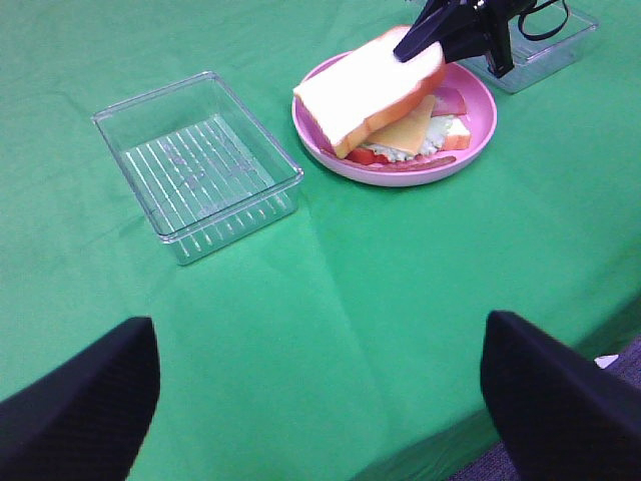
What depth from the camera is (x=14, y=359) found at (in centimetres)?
37.8

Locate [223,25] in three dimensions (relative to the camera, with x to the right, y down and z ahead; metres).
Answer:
(-0.130, -0.265, 0.682)

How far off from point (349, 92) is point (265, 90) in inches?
6.08

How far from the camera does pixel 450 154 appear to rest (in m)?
0.49

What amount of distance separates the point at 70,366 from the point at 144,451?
0.28m

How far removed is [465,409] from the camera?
34.8 cm

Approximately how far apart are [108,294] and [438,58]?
1.150 feet

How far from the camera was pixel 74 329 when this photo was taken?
393 mm

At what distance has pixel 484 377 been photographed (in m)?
0.12

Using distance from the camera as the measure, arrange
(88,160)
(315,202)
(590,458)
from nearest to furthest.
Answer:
(590,458), (315,202), (88,160)

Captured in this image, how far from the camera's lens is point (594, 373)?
0.290 feet

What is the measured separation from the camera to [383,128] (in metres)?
0.49

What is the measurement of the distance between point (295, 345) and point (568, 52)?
0.47m

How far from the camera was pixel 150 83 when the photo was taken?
599mm

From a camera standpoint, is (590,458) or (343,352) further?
(343,352)

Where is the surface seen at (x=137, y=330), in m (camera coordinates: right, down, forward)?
(-0.039, 0.024, 0.107)

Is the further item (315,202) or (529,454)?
(315,202)

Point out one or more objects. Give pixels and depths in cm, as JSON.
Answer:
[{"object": "plate", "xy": [471, 134], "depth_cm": 50.3}]
